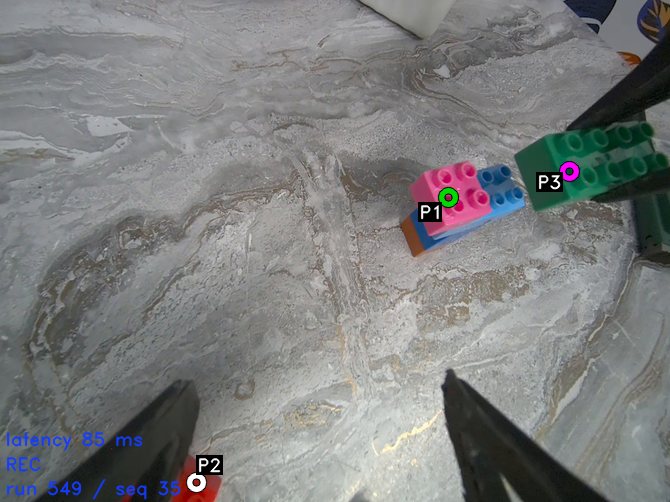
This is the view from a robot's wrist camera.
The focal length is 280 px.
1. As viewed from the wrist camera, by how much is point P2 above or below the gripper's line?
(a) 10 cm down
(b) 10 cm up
a
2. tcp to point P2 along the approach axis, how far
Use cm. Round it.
2 cm
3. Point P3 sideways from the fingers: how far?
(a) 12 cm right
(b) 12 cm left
a
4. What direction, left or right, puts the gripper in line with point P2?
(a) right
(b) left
b
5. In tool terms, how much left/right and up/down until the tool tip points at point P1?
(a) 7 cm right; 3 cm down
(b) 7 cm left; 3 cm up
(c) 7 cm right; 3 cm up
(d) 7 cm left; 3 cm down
c
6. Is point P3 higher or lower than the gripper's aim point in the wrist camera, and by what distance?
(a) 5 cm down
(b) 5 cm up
b
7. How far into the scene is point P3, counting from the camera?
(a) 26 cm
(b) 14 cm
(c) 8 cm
b
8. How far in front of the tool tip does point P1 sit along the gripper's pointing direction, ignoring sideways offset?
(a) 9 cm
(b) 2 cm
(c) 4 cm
a
